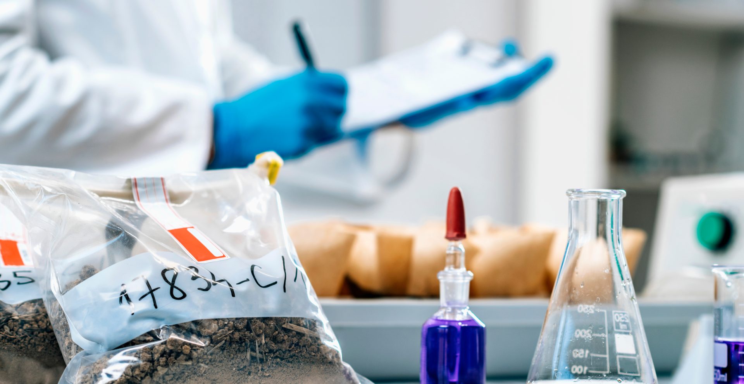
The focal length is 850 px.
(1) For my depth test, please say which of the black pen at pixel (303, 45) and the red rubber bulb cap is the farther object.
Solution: The black pen.
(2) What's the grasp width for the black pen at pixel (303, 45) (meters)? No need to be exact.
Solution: Approx. 0.01 m.
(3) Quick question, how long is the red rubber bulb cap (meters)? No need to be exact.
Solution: Approx. 0.04 m.
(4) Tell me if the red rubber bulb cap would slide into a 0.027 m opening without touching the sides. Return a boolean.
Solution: True
